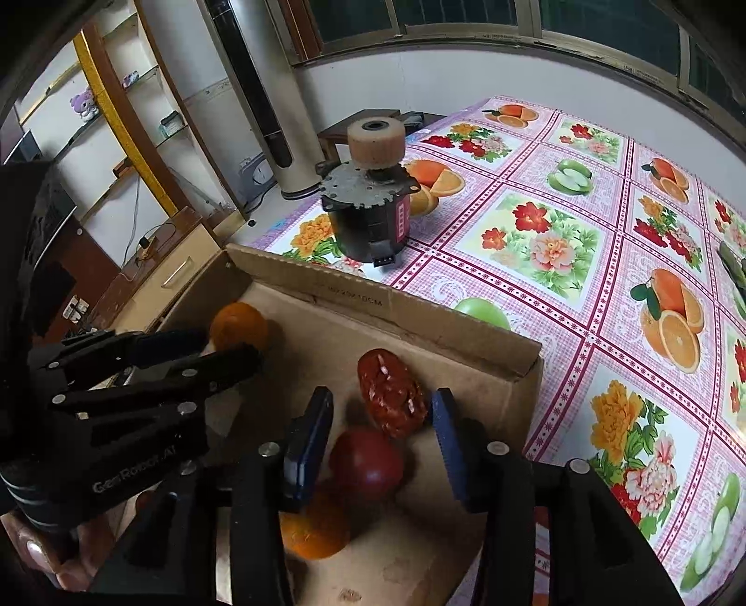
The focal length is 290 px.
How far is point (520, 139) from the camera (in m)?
0.272
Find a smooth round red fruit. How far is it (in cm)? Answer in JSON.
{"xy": [366, 465], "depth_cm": 10.4}
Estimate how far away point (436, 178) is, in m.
0.245
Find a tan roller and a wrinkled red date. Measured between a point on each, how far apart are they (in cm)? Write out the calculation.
Tan roller: at (374, 140), depth ~ 13.2 cm
Wrinkled red date: at (392, 394), depth ~ 11.9 cm
Offset across the image ~ 12.8 cm
Depth offset = 13.2 - 11.9 = 1.3 cm
Total distance = sqrt(offset across the image**2 + depth offset**2) = sqrt(12.8**2 + 1.3**2) = 12.9 cm
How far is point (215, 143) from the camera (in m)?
1.368
